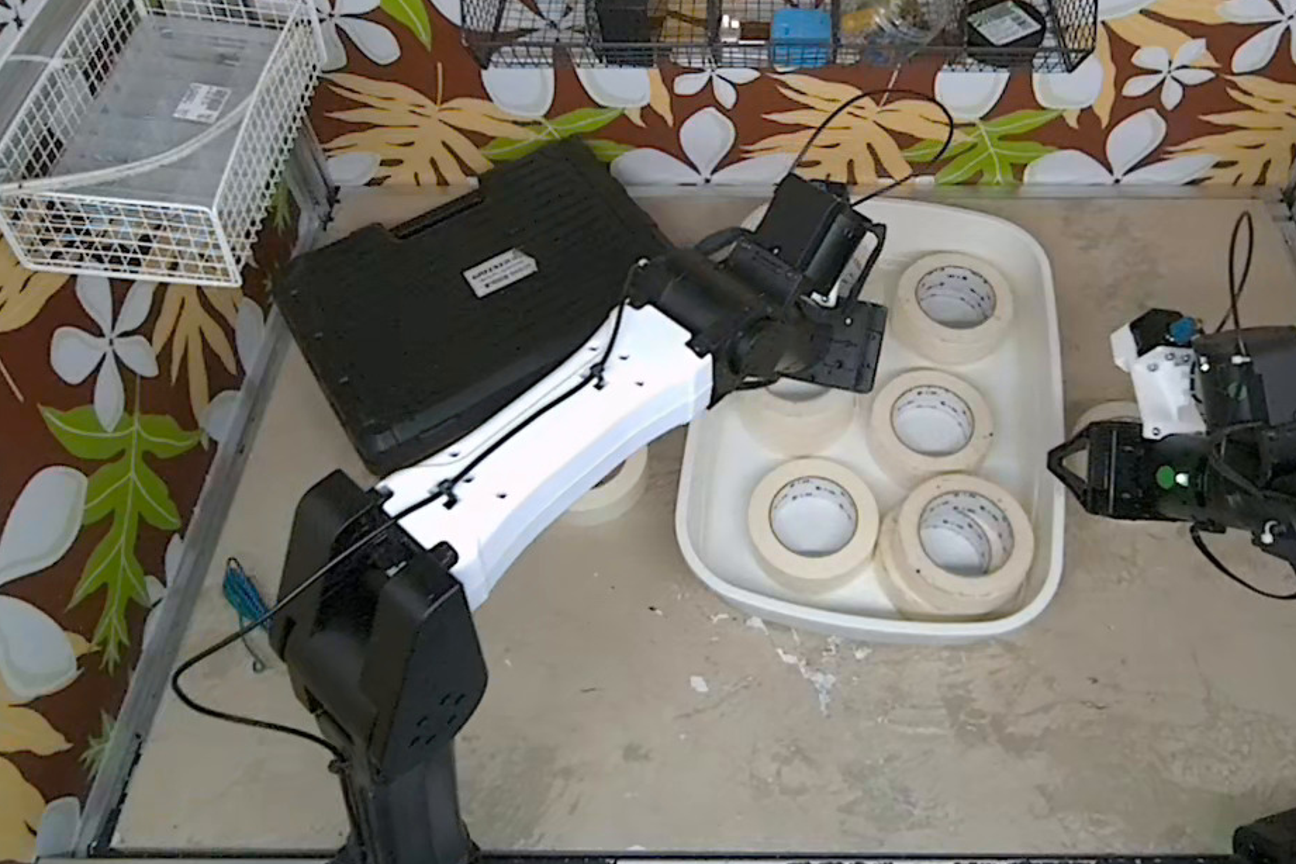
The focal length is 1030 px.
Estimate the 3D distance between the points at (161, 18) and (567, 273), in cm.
42.1
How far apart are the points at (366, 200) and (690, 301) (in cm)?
81.1
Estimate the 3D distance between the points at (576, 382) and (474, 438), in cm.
5.8
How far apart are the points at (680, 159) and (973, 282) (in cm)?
39.5
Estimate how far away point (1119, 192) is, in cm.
128.8
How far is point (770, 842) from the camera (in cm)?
79.5
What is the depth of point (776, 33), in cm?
97.8
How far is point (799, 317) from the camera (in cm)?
67.1
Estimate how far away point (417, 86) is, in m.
1.161
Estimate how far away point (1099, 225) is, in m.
1.216
